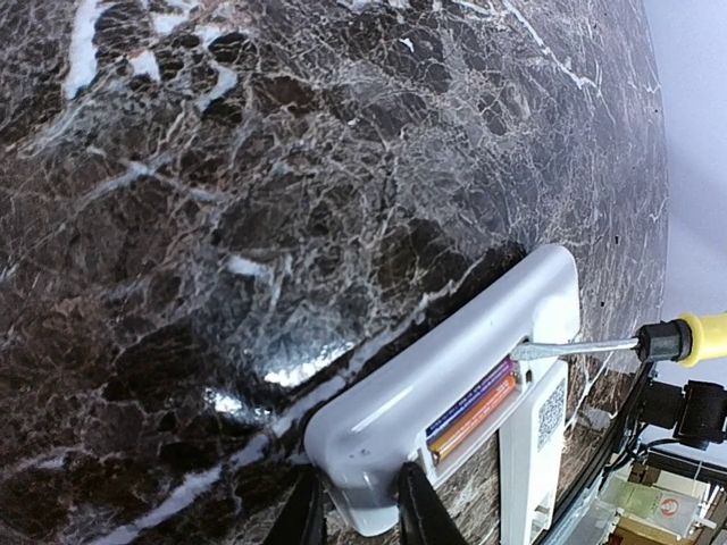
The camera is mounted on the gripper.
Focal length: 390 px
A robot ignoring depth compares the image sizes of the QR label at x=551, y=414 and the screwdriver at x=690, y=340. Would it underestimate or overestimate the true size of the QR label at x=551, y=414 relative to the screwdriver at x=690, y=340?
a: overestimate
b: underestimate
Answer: b
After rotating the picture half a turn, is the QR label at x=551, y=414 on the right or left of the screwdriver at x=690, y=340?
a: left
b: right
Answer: b
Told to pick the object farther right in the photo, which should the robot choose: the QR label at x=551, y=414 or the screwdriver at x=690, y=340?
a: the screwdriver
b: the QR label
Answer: a
